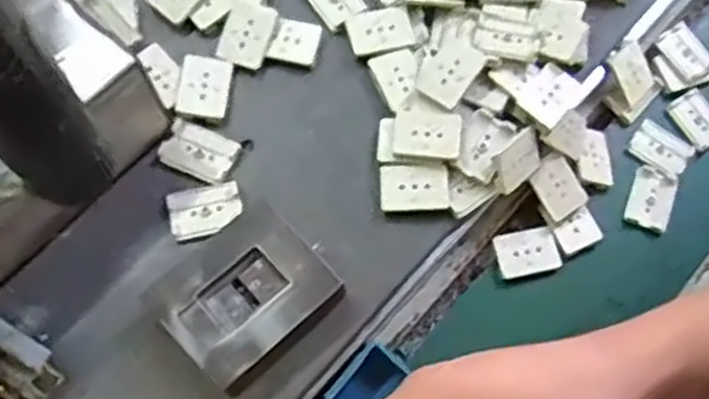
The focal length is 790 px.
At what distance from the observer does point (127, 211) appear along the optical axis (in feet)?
1.478

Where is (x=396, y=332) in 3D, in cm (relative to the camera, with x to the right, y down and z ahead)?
(2.5, 7.7, 45.3)

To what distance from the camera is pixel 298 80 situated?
0.470 meters

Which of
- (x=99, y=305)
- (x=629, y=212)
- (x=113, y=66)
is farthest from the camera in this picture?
(x=629, y=212)

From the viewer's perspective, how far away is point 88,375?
0.419 m

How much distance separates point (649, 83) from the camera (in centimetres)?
49.2

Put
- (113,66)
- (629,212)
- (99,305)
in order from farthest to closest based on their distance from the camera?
(629,212) > (99,305) > (113,66)

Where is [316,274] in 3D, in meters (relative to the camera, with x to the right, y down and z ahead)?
(-0.019, 0.039, 0.409)

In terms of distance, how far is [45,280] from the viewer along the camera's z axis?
441 millimetres

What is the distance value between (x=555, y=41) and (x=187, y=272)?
0.246 meters

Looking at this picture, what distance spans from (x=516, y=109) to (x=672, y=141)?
118mm

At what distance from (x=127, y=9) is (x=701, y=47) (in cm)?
35.9

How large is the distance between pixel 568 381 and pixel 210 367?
18.5 centimetres

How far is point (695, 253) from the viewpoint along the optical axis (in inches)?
18.51

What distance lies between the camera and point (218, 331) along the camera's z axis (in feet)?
1.331

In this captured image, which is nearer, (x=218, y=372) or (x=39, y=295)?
(x=218, y=372)

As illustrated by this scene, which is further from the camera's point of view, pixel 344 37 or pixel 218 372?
pixel 344 37

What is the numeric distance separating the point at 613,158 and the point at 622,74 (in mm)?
53

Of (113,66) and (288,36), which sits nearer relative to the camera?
(113,66)

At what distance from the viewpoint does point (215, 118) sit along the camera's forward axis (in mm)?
457

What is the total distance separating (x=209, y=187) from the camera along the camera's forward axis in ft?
1.456

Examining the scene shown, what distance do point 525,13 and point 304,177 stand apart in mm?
164

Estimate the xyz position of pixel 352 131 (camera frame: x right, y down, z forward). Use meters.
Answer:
(0.000, -0.039, 0.456)
